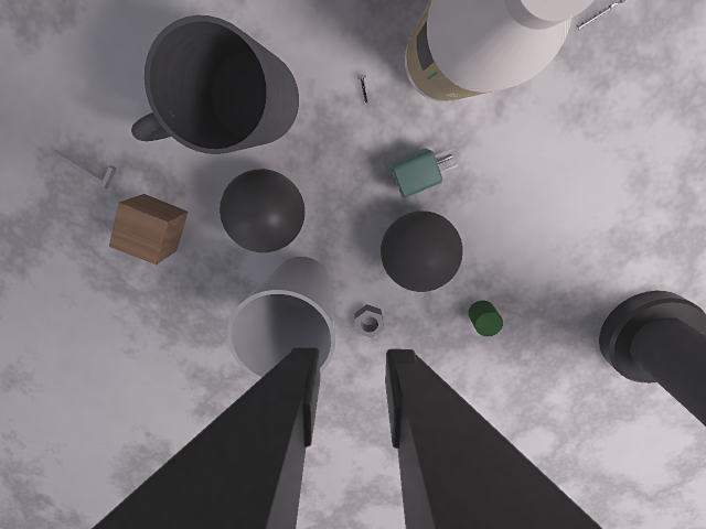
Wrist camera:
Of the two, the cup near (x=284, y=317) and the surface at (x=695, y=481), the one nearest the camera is the cup near (x=284, y=317).
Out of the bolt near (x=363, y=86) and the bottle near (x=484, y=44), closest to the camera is the bottle.
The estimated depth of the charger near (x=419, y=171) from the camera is 31 cm.
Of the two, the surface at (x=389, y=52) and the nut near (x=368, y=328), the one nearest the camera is the surface at (x=389, y=52).
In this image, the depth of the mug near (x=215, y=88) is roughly 32 cm.
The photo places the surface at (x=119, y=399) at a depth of 43 cm.
